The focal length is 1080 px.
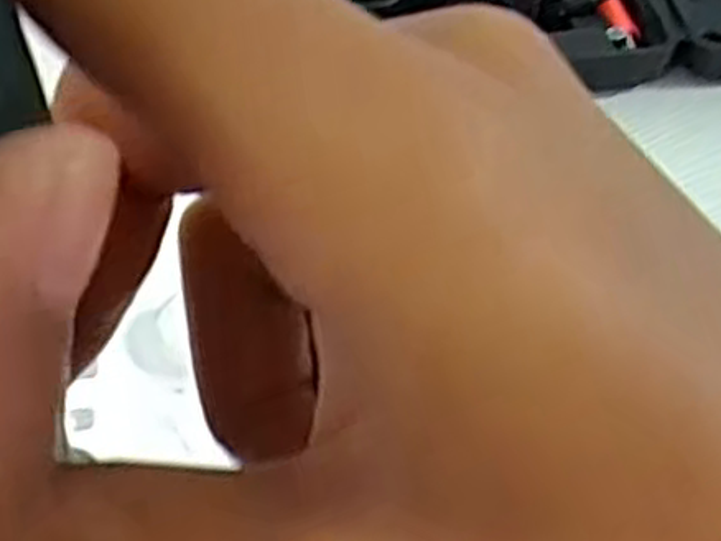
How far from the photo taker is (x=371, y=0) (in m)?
0.538

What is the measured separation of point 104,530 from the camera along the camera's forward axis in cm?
10.6

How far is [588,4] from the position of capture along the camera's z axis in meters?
0.525

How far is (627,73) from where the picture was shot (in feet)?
1.674

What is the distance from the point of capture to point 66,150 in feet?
0.262

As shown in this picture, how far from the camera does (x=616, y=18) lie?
1.761ft

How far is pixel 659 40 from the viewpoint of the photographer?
514 millimetres
